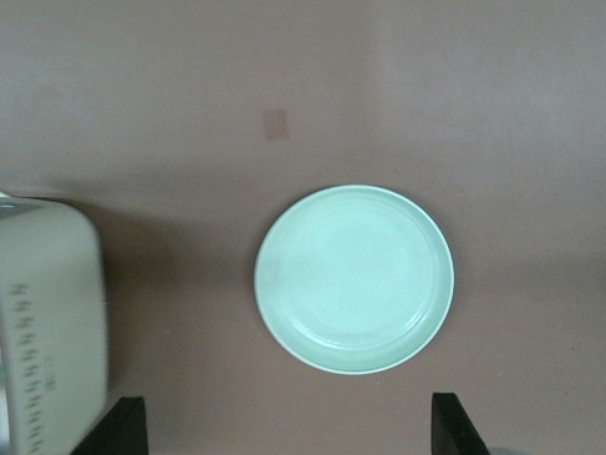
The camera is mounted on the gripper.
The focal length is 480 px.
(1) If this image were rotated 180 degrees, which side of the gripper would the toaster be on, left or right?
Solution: right
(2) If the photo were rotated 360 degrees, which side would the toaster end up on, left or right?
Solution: left
